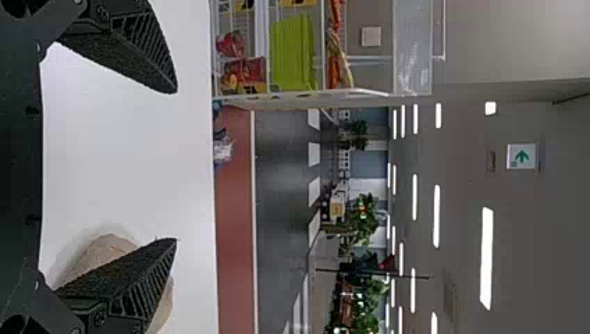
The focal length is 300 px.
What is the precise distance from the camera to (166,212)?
0.430 metres

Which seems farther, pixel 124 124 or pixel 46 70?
pixel 124 124

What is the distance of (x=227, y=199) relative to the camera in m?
2.561

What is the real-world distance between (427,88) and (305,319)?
569.3 centimetres

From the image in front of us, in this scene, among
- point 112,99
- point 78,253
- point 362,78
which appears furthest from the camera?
point 362,78

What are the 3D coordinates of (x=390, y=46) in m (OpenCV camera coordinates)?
(0.633, -0.793, 1.996)

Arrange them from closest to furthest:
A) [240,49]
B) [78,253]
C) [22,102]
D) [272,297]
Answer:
[22,102] → [78,253] → [240,49] → [272,297]

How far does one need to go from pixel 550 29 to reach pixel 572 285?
6.412 feet

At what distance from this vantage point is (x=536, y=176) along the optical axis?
2784 mm

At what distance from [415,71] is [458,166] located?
155.52 inches

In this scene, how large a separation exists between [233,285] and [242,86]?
1.841 metres

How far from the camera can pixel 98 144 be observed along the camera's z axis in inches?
12.40

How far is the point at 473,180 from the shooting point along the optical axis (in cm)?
425.4

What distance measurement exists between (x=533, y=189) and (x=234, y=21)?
3018mm

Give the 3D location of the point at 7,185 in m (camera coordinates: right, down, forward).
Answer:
(-0.087, 0.006, 0.090)

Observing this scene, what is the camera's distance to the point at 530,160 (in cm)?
267.6

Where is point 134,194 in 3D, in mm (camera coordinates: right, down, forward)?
(-197, 35, 367)

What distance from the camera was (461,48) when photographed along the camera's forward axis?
6.244 feet

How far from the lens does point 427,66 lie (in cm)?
156.9

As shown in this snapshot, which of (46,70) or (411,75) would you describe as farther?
(411,75)

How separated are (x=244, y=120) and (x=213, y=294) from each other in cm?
246.5

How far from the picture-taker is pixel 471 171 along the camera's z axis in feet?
14.342

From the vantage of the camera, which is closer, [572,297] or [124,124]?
[124,124]
